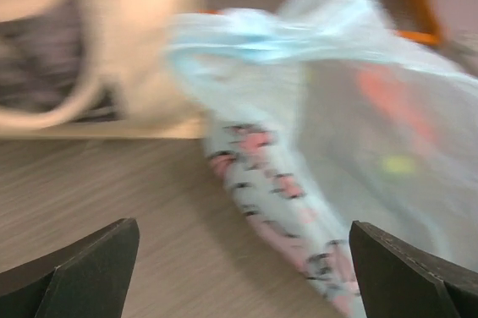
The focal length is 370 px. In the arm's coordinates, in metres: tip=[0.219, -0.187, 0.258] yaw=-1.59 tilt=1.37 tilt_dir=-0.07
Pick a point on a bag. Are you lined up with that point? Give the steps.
Bag: at (26, 54)
Where the gripper would land, going straight down: (183, 315)
Error right in the picture: about -0.123 m
Error up in the picture: about 0.118 m
Picture right, in the arm's axes = (cos(yaw), sin(yaw)) = (cos(-1.59), sin(-1.59)) = (-0.019, -1.000)
Picture up, in the arm's axes = (-sin(yaw), cos(yaw)) = (1.000, -0.019)
Move = error right * picture right + error up * picture up = -0.123 * (-0.019, -1.000) + 0.118 * (1.000, -0.019) = (0.120, 0.121) m
Goal = tip + move = (0.219, -0.187) + (0.120, 0.121) = (0.339, -0.066) m
Length of the move = sqrt(0.120^2 + 0.121^2) = 0.170 m
Lined up (within 0.02 m)? 0.170 >= 0.02, so no
